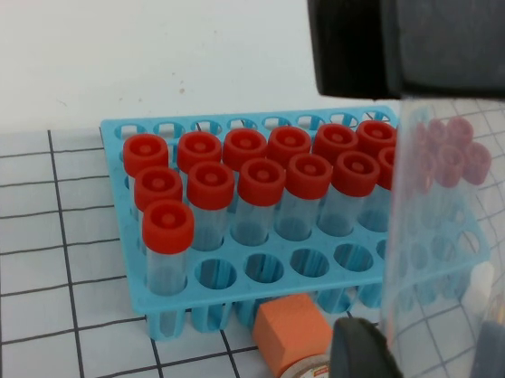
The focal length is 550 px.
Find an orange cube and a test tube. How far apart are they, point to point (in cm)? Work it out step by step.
Orange cube: pixel (292, 330), depth ≈ 34.1 cm
Test tube: pixel (146, 151), depth ≈ 34.3 cm
Difference across the image ≈ 14.4 cm
Depth difference = 34.3 − 34.1 = 0.2 cm
Total distance = √(difference across the image² + depth difference²) = √(14.4² + 0.2²) = 14.4 cm
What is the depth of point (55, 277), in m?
0.396
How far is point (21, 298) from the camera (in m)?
0.380
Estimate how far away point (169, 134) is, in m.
0.492
